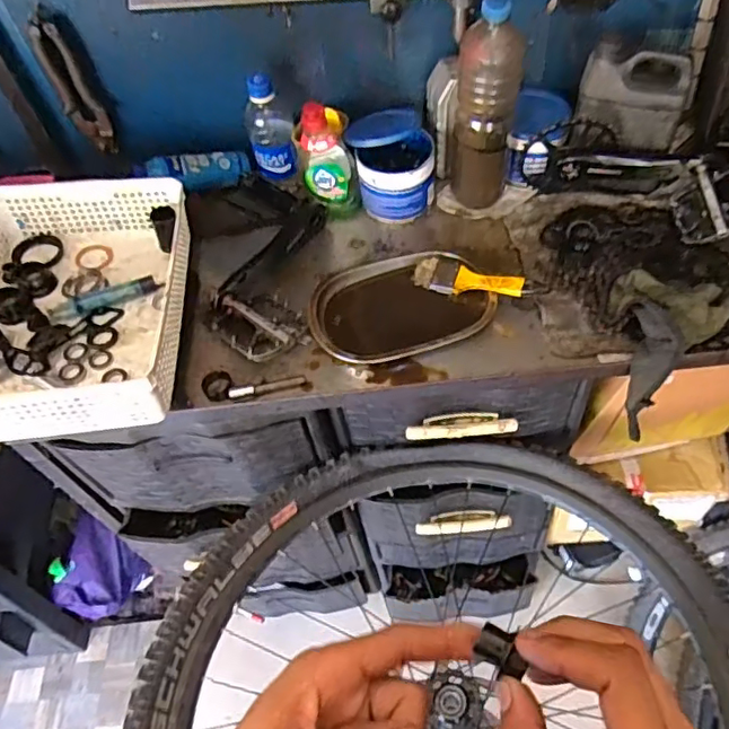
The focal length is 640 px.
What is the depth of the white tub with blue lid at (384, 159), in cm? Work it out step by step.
Edges: (391, 108), (391, 224)
True size across the line of sight ≈ 15.8 cm
Size in the image = 224 − 108 = 116 px
Depth = focal length × true size ÷ size in the image = 640 × 15.8 ÷ 116 = 87.2 cm
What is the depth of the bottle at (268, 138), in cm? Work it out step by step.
Edges: (256, 72), (286, 187)
True size across the line of sight ≈ 16.0 cm
Size in the image = √((286 − 256)² + (187 − 72)²) = 119 px
Depth = focal length × true size ÷ size in the image = 640 × 16.0 ÷ 119 = 86.1 cm
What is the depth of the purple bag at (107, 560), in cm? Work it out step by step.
Edges: (77, 517), (151, 582)
True size across the line of sight ≈ 19.0 cm
Size in the image = √((151 − 77)² + (582 − 517)²) = 98 px
Depth = focal length × true size ÷ size in the image = 640 × 19.0 ÷ 98 = 124.1 cm
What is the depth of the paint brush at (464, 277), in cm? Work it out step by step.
Edges: (418, 261), (531, 292)
True size across the line of sight ≈ 14.2 cm
Size in the image = √((531 − 418)² + (292 − 261)²) = 117 px
Depth = focal length × true size ÷ size in the image = 640 × 14.2 ÷ 117 = 77.7 cm
